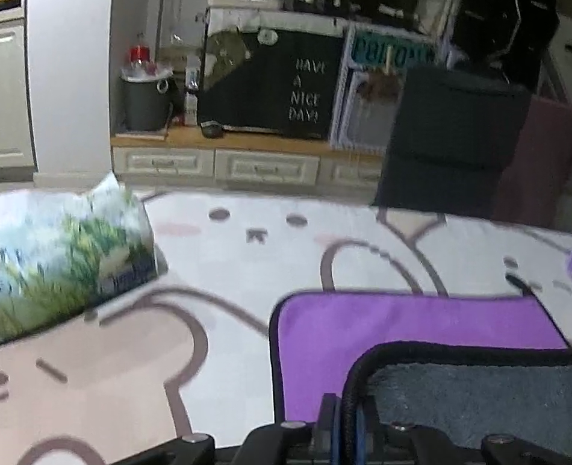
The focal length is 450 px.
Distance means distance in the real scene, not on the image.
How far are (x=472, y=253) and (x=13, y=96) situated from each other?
222.4 cm

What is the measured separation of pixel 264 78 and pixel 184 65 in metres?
0.466

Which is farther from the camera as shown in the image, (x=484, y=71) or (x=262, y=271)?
(x=484, y=71)

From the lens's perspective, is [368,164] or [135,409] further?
[368,164]

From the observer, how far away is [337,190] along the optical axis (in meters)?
2.184

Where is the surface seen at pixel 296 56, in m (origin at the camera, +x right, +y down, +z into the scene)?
(0.028, -0.798, 1.933)

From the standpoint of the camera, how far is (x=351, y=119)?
202.3 cm

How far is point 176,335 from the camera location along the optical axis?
0.356 m

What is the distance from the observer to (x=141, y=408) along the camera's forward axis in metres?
0.292

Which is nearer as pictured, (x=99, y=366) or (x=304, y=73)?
(x=99, y=366)

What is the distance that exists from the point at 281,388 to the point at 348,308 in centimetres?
11.0

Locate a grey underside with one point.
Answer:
(550, 403)

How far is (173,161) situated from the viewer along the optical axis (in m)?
2.095

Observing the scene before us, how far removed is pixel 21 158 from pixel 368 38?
179.8 centimetres

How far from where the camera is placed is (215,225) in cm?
50.0

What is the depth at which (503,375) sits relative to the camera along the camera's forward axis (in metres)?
0.156

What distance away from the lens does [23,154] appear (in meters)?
2.052

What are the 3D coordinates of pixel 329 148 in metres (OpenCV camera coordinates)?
(0.200, -0.402, 2.114)
